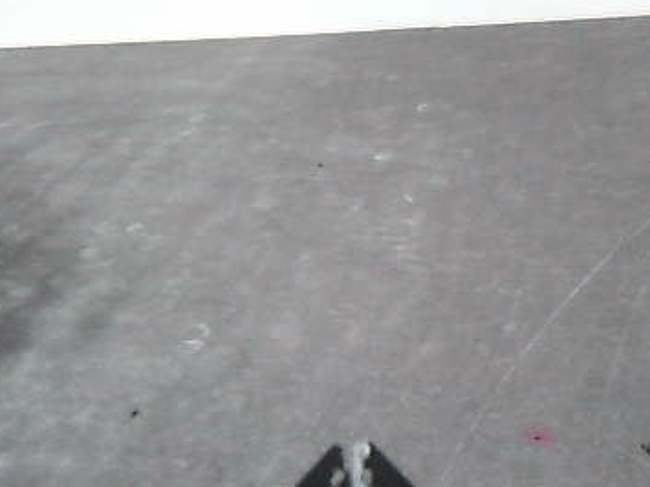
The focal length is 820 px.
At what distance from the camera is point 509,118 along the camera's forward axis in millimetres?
553

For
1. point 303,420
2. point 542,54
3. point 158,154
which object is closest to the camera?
point 303,420

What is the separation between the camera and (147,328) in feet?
1.25

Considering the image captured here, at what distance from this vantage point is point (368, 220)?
45.0 centimetres

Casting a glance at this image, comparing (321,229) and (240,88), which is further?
(240,88)

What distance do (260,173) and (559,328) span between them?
0.24m

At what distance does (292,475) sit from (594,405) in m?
0.12

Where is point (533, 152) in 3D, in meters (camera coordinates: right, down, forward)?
(0.126, -0.055, 0.502)

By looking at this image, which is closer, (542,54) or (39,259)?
(39,259)

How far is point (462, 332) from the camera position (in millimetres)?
352

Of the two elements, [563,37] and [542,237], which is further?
[563,37]

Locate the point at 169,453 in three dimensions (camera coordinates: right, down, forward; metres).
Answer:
(-0.059, 0.079, 0.308)

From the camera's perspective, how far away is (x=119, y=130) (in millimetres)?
613

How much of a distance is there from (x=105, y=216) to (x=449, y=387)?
0.841 feet

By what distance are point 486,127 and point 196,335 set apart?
26.5 cm

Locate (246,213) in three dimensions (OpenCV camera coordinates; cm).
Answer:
(-4.5, -1.7, 47.6)

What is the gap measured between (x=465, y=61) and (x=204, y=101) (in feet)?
0.69

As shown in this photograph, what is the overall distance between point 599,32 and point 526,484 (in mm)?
517

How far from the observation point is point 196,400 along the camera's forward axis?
0.33 metres

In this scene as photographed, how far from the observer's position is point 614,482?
10.57 inches

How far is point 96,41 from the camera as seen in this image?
82.9cm

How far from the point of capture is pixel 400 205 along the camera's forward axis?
0.46 metres

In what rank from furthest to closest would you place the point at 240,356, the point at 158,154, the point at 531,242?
1. the point at 158,154
2. the point at 531,242
3. the point at 240,356
